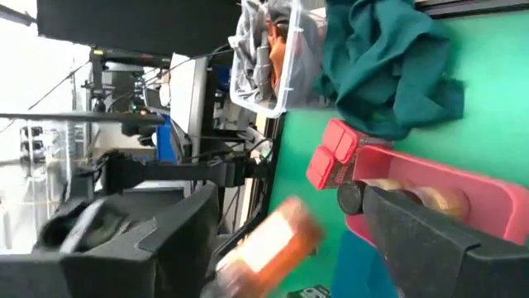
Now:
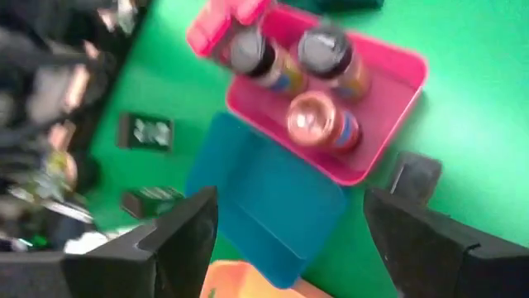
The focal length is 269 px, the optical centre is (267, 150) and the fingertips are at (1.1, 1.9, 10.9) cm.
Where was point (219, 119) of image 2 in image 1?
[347, 236]
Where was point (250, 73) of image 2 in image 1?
[354, 213]
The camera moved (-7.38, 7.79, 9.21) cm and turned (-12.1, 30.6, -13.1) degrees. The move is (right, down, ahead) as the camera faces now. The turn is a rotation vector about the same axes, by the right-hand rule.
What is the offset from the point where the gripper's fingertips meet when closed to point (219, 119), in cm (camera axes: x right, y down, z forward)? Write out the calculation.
Match in image 1: (347, 236)
Lens distortion: small
Corrected for the turn = (347, 236) rotated by (12.1, -30.6, 13.1) degrees = (186, 175)
Disparity in y = 175 - 119 = 56 px
Pixels from centre = 175 - 150 = 25 px
Depth = (focal length · move down - pixels from centre · move ahead) / disparity = (269 · 7.79 - 25 · 9.21) / 56 = (2095.51 - 230.25) / 56 = 1865.26 / 56 = 33.3 cm
Right of the camera = (x - centre x) · depth / focal length = (219 - 267) · 33.3 / 269 = -5.9 cm
Down from the camera = (y - centre y) · depth / focal length = (119 - 150) · 33.3 / 269 = -3.8 cm
Offset = (right, down, depth) - fingertips = (-5.9, -3.8, 33.3) - (1.1, 1.9, 10.9) = (-7.0, -5.7, 22.4) cm
Between the fingers? no
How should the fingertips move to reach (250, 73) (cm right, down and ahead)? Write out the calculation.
Match in image 1: (354, 213)
Lens distortion: small
Corrected for the turn = (354, 213) rotated by (12.1, -30.6, 13.1) degrees = (197, 155)
Disparity in y = 155 - 73 = 82 px
Pixels from centre = 155 - 150 = 5 px
Depth = (focal length · move down - pixels from centre · move ahead) / disparity = (269 · 7.79 - 5 · 9.21) / 82 = (2095.51 - 46.05) / 82 = 2049.46 / 82 = 25.0 cm
Right of the camera = (x - centre x) · depth / focal length = (250 - 267) · 25.0 / 269 = -1.6 cm
Down from the camera = (y - centre y) · depth / focal length = (73 - 150) · 25.0 / 269 = -7.2 cm
Offset = (right, down, depth) - fingertips = (-1.6, -7.2, 25.0) - (1.1, 1.9, 10.9) = (-2.7, -9.1, 14.1) cm
Between the fingers? no
